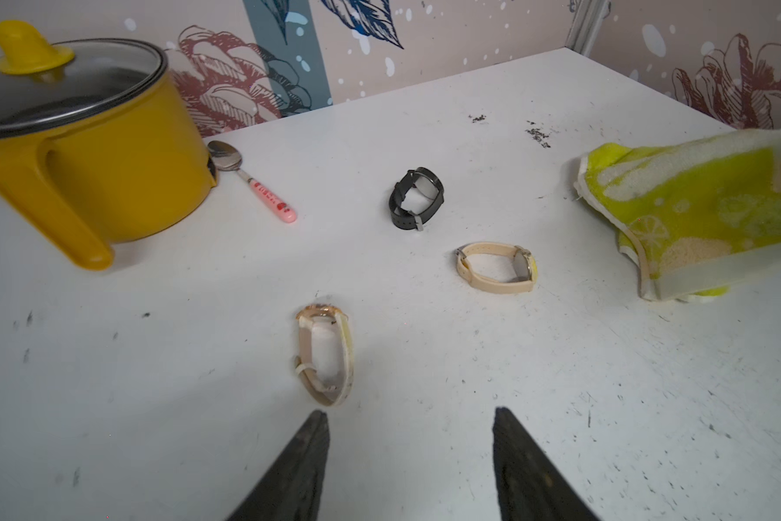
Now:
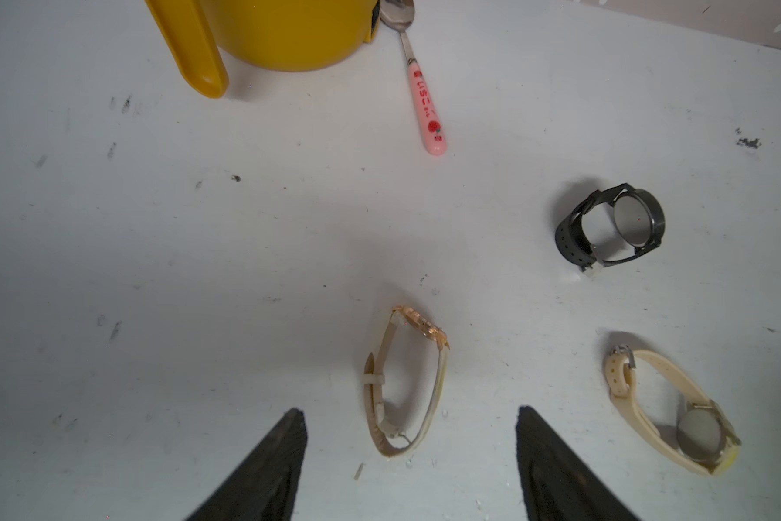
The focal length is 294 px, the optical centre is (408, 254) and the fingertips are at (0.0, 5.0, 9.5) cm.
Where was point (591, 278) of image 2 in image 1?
[425, 230]
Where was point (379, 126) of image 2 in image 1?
[245, 226]
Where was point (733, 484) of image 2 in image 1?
[566, 284]
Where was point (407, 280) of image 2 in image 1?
[305, 301]
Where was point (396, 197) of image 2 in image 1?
[275, 259]
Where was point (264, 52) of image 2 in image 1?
[137, 225]
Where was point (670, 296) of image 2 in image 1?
[476, 213]
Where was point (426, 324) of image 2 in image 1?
[321, 308]
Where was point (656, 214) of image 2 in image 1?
[431, 176]
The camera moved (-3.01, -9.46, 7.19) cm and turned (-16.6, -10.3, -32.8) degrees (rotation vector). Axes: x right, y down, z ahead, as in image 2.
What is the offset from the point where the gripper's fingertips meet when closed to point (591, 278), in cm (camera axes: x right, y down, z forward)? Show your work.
Same point in image 1: (425, 230)
Lens distortion: small
With the camera's turn undone = (425, 230) rotated by (16.6, 10.3, 32.8) degrees = (516, 173)
Shift in y = 173 - 278 = -105 px
Pixels from centre = 173 - 254 = -81 px
Depth = (focal length · move down - pixels from centre · move ahead) / shift = (294 · (-9.46) - (-81) · 7.19) / (-105) = (-2781.24 - (-582.39)) / (-105) = -2198.85 / (-105) = 20.9 cm
Right of the camera = (x - centre x) · depth / focal length = (591 - 408) · 20.9 / 294 = 13.0 cm
Down from the camera = (y - centre y) · depth / focal length = (278 - 254) · 20.9 / 294 = 1.7 cm
From the fingertips = (right, down, depth) - fingertips = (13.0, 1.7, 20.9) - (0.0, 5.0, 9.5) = (13.0, -3.3, 11.4) cm
Is that point where the fingertips would close? no
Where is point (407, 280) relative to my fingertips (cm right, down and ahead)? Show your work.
Same point in image 1: (305, 301)
Lens distortion: small
With the camera's turn undone = (305, 301) rotated by (16.6, 10.3, 32.8) degrees = (373, 172)
Shift in y = 172 - 280 = -108 px
Pixels from centre = 172 - 254 = -82 px
Depth = (focal length · move down - pixels from centre · move ahead) / shift = (294 · (-9.46) - (-82) · 7.19) / (-108) = (-2781.24 - (-589.58)) / (-108) = -2191.66 / (-108) = 20.3 cm
Right of the camera = (x - centre x) · depth / focal length = (407 - 408) · 20.3 / 294 = -0.1 cm
Down from the camera = (y - centre y) · depth / focal length = (280 - 254) · 20.3 / 294 = 1.8 cm
From the fingertips = (right, down, depth) - fingertips = (-0.1, 1.8, 20.3) - (0.0, 5.0, 9.5) = (-0.1, -3.2, 10.8) cm
Is that point where the fingertips would close? no
